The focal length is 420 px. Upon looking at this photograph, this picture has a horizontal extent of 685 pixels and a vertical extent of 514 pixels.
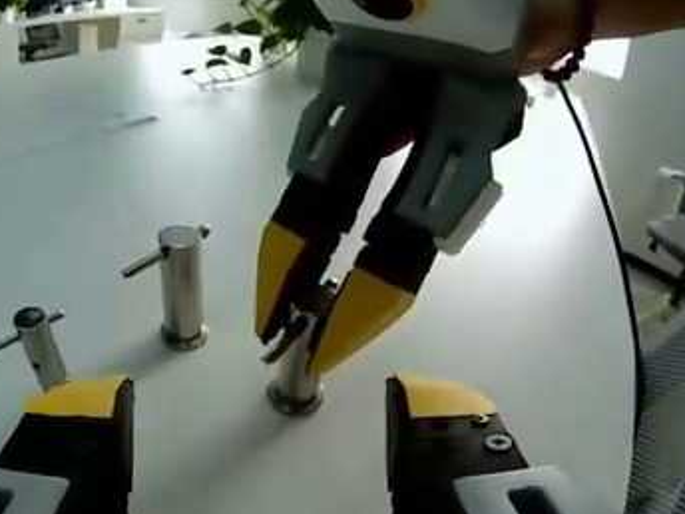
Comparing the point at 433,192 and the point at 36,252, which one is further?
the point at 36,252

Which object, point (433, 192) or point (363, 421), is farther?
point (363, 421)

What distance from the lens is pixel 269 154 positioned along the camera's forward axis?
0.43 m

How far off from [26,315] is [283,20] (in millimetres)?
730

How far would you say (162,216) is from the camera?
303 millimetres

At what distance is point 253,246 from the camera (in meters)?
0.29

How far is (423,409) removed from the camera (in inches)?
3.78

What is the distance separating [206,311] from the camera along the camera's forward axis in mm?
232

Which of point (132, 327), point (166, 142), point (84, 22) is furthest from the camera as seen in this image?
point (84, 22)

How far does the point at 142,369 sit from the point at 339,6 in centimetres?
18.4

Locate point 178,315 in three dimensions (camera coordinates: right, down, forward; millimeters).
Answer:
(-79, 30, 195)

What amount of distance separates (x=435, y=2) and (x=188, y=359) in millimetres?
190

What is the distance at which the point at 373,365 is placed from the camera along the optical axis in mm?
224

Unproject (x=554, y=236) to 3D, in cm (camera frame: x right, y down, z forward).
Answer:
(21.8, -1.4, 39.4)

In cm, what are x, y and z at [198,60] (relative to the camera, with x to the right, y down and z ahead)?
(-31.3, -43.9, 83.3)

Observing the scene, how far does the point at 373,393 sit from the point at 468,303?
0.11 metres

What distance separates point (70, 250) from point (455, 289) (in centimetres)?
26.9

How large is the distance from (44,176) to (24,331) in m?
0.28

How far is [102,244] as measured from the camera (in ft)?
0.85

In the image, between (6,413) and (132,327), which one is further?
(132,327)

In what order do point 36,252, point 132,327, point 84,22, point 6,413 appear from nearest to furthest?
point 6,413, point 132,327, point 36,252, point 84,22

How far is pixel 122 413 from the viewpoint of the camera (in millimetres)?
85

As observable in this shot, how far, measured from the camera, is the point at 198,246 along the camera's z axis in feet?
0.59
